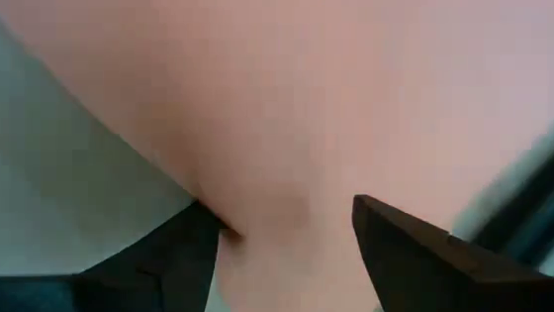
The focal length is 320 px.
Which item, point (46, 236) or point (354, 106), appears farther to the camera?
point (354, 106)

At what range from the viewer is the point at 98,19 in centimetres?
7.1

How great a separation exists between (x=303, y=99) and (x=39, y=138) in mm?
73

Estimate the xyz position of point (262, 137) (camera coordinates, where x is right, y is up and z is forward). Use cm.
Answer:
(-0.5, 0.6, 9.9)

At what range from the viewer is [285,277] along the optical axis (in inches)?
4.66

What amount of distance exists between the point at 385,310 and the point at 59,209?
9.0cm

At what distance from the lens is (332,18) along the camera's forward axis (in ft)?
0.329

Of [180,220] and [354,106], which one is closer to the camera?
[180,220]

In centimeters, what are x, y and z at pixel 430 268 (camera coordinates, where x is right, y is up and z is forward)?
(3.2, -2.4, 6.8)

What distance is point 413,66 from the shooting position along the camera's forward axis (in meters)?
0.125

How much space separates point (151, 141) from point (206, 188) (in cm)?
2.2

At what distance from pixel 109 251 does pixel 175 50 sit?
59 millimetres

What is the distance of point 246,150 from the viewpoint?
0.098m

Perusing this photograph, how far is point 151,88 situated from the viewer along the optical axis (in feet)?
0.265

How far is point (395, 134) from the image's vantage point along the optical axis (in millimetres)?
128

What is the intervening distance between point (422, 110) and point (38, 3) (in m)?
0.132

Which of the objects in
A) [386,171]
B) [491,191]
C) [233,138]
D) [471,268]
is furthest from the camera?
[491,191]

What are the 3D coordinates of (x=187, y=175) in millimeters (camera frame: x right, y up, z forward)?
(-26, -6, 93)

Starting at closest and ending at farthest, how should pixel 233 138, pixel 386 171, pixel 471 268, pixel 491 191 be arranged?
1. pixel 471 268
2. pixel 233 138
3. pixel 386 171
4. pixel 491 191

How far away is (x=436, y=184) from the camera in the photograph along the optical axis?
5.89 inches

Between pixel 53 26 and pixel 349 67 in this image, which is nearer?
pixel 53 26

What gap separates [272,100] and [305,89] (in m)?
0.012

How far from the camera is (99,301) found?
3.7 centimetres
